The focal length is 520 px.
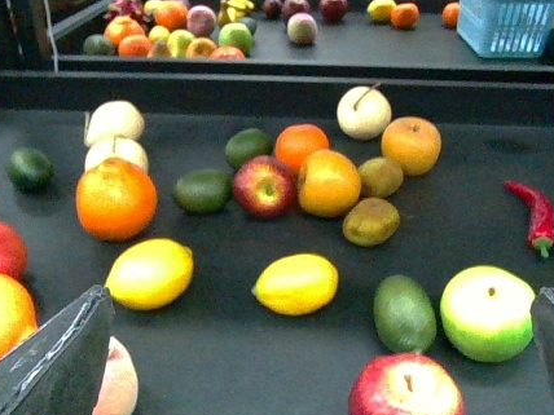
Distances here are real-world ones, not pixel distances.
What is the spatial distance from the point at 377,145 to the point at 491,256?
315 millimetres

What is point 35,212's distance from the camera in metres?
0.709

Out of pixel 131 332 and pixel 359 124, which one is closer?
pixel 131 332

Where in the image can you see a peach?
(109,389)

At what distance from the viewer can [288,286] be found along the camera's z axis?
1.715 ft

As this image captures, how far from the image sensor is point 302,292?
1.712 feet

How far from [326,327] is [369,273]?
10.1 centimetres

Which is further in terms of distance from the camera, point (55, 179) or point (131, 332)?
point (55, 179)

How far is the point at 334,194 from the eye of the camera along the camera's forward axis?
0.662 metres

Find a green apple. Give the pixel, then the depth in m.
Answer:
(486,310), 0.464 m

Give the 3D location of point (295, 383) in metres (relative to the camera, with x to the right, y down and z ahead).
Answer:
(0.017, 0.160, 0.473)

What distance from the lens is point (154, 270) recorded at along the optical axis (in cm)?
53.2

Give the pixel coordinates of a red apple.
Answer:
(405, 410)

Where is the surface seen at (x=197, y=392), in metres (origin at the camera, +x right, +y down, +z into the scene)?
(-0.071, 0.165, 0.464)

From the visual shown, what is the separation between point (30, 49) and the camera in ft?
3.885

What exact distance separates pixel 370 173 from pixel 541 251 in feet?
0.765

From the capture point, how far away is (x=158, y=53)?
121.0 cm

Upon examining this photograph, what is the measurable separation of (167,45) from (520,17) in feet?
2.818

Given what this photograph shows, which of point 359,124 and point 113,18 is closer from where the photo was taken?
point 359,124

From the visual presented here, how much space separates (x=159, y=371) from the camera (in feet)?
1.581

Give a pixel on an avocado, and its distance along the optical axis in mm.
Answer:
(405, 310), 486 mm
